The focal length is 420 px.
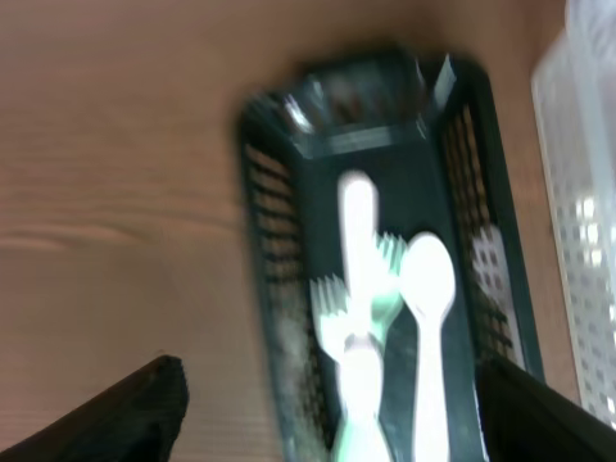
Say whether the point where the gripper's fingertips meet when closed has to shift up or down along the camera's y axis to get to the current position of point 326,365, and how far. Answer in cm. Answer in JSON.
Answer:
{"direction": "down", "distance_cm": 5.6}

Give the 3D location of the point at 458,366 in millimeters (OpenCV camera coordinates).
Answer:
(99, 89, 267)

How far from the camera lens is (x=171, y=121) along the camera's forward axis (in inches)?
12.08

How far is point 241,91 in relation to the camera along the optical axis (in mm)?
299

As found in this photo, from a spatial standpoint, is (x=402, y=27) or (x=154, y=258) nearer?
(x=402, y=27)

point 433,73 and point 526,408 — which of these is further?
point 433,73

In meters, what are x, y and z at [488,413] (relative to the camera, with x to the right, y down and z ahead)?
(0.039, 0.040, 0.089)

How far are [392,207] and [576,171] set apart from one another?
114 mm

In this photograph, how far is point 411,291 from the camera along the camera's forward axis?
0.27 m

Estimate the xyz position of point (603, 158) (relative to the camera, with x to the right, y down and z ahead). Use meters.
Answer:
(0.185, -0.045, 0.250)

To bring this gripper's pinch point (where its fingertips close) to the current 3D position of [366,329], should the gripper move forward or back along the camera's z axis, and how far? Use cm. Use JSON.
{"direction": "forward", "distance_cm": 17.7}

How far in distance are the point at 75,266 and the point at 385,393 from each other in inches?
9.55

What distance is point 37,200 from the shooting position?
0.32 m

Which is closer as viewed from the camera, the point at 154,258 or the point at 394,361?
the point at 394,361

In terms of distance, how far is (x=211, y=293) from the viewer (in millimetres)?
300

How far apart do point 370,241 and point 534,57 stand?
0.17 meters

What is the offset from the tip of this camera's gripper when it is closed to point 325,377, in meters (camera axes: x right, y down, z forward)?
(0.008, 0.064, 0.182)

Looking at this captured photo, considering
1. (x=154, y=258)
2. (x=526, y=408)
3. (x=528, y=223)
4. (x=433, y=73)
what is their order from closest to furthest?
1. (x=526, y=408)
2. (x=433, y=73)
3. (x=528, y=223)
4. (x=154, y=258)

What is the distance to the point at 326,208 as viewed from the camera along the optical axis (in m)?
0.28

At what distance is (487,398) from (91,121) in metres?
0.33

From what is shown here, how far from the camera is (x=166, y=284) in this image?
0.30 meters

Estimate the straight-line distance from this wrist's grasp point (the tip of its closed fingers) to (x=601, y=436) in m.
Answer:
0.05

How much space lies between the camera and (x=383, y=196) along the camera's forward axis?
0.28 metres

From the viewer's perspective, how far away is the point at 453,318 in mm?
268

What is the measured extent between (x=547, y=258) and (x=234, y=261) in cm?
21.1

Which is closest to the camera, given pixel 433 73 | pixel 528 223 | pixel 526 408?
pixel 526 408
